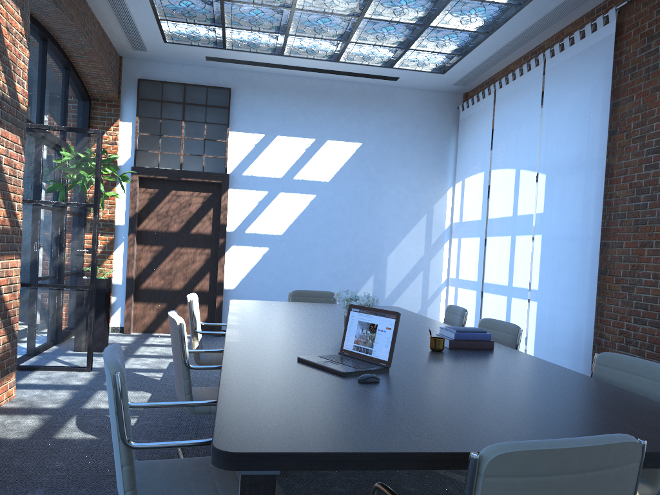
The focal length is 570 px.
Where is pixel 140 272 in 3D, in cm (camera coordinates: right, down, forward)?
(-281, 4, 847)

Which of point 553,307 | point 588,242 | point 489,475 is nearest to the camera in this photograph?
point 489,475

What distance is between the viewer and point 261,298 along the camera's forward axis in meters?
8.72

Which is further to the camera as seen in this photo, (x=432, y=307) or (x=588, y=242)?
(x=432, y=307)

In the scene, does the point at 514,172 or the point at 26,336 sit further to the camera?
the point at 514,172

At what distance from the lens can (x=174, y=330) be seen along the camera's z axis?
3.41 metres

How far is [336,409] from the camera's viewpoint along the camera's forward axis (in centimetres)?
198

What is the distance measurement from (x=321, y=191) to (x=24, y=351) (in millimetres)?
4709

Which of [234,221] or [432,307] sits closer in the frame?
[234,221]

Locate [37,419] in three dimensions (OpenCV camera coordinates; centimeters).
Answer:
(-216, 110, 421)

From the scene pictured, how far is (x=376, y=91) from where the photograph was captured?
8882 millimetres

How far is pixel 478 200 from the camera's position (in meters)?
8.14

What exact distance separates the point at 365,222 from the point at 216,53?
3.25 metres

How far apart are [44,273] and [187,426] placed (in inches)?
103

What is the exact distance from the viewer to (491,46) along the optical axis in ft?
23.0

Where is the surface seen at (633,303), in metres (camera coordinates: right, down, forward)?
(2.65, 0.29, 4.98)

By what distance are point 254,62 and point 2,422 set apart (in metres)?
6.71

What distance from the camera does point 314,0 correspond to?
606 cm

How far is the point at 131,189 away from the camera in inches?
325

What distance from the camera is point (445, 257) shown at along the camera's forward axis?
9.17m

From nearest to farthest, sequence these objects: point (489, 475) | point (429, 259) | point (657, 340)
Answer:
1. point (489, 475)
2. point (657, 340)
3. point (429, 259)

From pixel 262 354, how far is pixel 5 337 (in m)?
2.70

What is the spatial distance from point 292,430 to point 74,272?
4788mm
